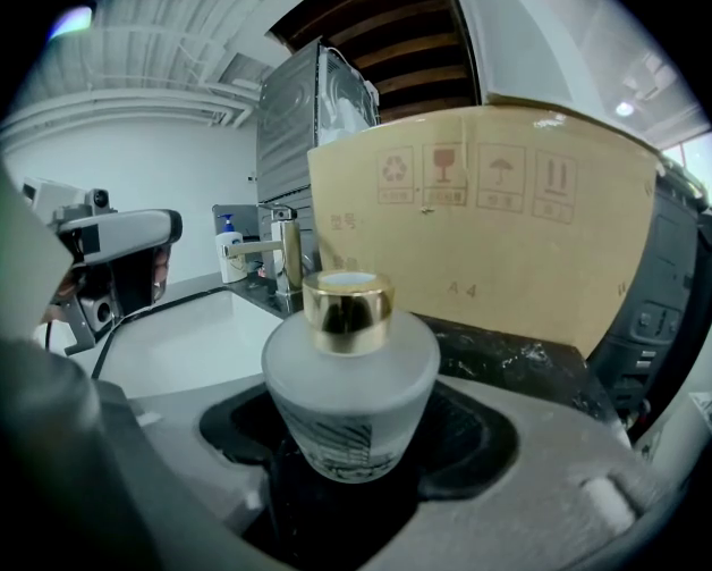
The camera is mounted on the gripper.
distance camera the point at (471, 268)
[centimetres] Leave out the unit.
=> 18.3
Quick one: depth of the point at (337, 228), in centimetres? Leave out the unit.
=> 28.2
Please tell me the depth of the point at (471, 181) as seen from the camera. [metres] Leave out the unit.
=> 0.144
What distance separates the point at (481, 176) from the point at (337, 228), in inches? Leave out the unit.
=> 8.6
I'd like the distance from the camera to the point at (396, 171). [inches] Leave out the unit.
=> 7.3
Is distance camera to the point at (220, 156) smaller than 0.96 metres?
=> No.
